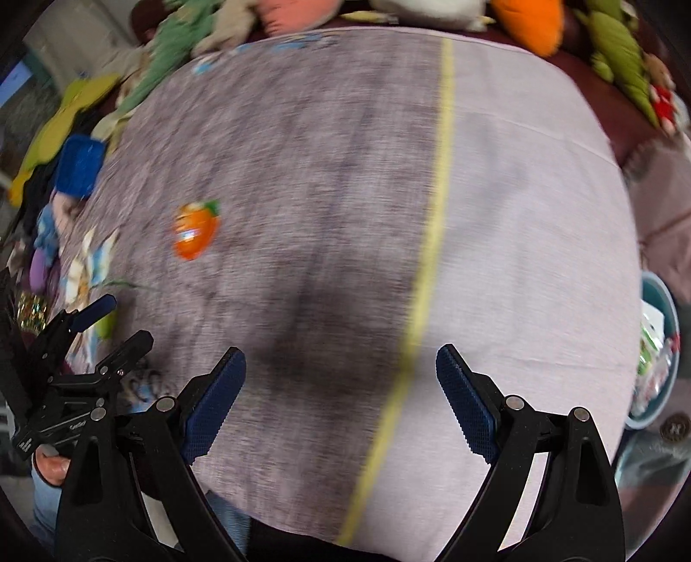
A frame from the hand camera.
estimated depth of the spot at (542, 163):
196 millimeters
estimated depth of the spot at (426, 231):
202 millimeters
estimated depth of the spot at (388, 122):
241 millimeters
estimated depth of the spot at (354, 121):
248 millimeters
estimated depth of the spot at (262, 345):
195 millimeters
